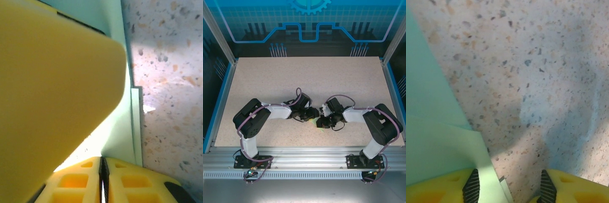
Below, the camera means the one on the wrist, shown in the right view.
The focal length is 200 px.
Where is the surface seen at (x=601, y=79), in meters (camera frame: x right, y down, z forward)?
(0.076, -0.018, 0.160)

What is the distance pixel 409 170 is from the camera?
0.224 ft

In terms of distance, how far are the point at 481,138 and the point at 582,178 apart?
0.150 feet

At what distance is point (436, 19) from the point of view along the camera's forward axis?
0.216 feet

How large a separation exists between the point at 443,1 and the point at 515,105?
5.6 centimetres

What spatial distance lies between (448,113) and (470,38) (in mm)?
30

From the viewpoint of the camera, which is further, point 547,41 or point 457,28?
point 547,41

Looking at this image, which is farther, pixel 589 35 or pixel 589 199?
pixel 589 35

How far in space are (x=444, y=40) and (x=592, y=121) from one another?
5.69 inches

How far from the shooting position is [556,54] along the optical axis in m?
0.113

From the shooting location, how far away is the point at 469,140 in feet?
0.281

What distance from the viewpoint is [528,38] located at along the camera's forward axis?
0.095m

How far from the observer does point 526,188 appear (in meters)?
0.128

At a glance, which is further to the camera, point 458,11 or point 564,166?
point 564,166

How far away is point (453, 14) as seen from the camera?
0.225 feet

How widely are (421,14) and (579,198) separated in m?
0.079

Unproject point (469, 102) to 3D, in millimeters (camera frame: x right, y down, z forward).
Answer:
(-16, 0, 82)

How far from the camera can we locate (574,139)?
6.09 inches

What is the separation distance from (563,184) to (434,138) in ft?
0.166

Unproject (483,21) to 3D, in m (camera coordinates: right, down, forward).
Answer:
(-0.009, -0.031, 0.077)

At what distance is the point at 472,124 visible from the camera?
0.283 ft

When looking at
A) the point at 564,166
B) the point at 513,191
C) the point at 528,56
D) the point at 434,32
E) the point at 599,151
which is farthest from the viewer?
the point at 599,151

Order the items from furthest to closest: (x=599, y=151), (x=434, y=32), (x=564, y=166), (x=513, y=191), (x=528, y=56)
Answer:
(x=599, y=151)
(x=564, y=166)
(x=513, y=191)
(x=528, y=56)
(x=434, y=32)
